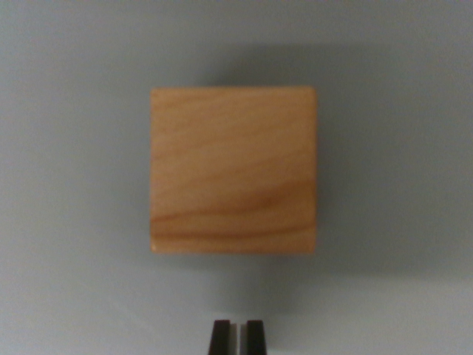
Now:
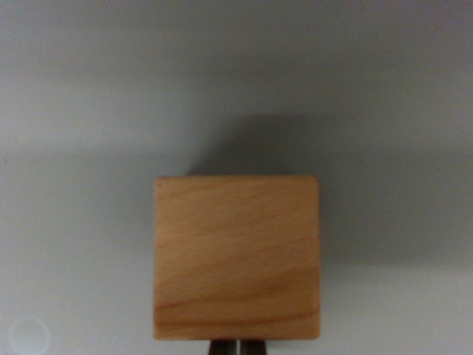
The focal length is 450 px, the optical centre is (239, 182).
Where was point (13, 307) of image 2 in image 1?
[3, 46]
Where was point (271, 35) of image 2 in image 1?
out of view
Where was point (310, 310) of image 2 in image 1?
moved
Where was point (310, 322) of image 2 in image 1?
moved
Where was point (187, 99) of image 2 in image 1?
out of view
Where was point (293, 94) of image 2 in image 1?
out of view
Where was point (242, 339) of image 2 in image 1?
on the gripper
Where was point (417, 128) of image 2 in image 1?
out of view
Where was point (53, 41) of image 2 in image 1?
out of view
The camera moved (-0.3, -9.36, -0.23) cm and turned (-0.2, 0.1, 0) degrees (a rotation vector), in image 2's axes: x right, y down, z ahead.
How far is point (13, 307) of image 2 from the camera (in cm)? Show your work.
Same point in image 1: (3, 46)
Lens distortion: small
Corrected for the turn = (3, 46) rotated by (0.2, -0.1, 0) degrees = (2, 44)
Disparity in y = 44 - 307 = -263 px
Pixels from centre = 44 - 182 = -138 px
Depth = (focal length * move down - pixels from centre * move ahead) / disparity = (450 * (-9.36) - (-138) * (-0.23)) / (-263) = (-4212 - 31.74) / (-263) = -4243.74 / (-263) = 16.1 cm
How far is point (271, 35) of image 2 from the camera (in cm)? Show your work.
Same point in image 1: out of view, so can't triangulate
Depth ≈ 15.6 cm
